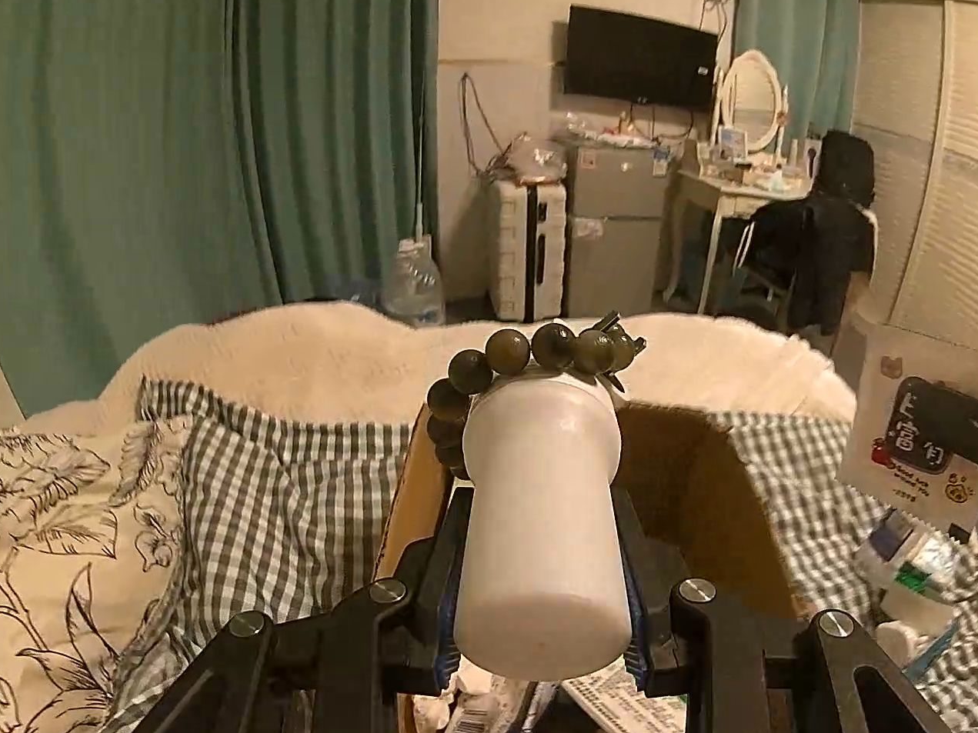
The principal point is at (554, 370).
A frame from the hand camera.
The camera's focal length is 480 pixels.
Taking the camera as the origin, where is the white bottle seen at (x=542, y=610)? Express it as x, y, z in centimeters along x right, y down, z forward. 0.1, 3.6, 6.9
